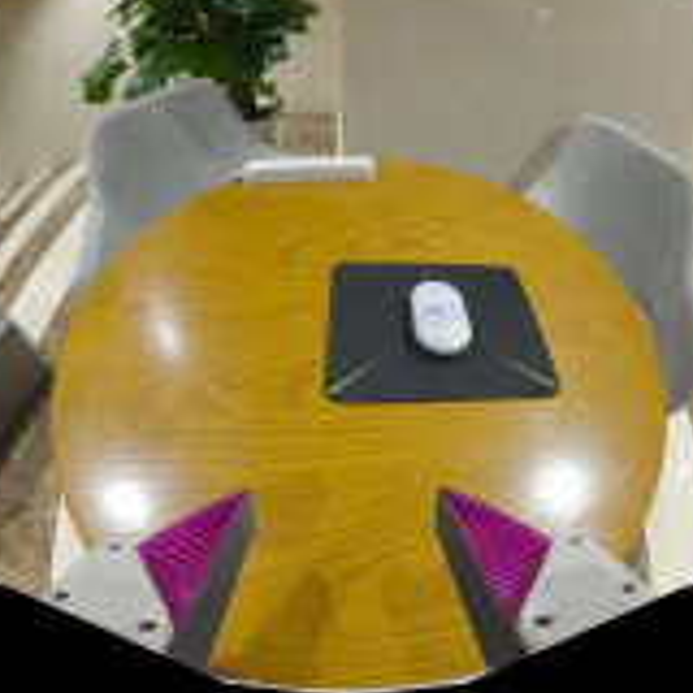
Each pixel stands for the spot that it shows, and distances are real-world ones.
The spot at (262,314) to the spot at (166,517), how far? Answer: roughly 9.8 inches
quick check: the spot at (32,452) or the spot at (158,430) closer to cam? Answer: the spot at (158,430)
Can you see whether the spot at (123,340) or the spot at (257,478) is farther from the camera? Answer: the spot at (123,340)
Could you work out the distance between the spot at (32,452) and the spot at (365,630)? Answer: roughly 60.5 inches
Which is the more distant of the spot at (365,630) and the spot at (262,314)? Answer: the spot at (262,314)
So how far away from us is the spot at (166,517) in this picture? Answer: roughly 11.4 inches
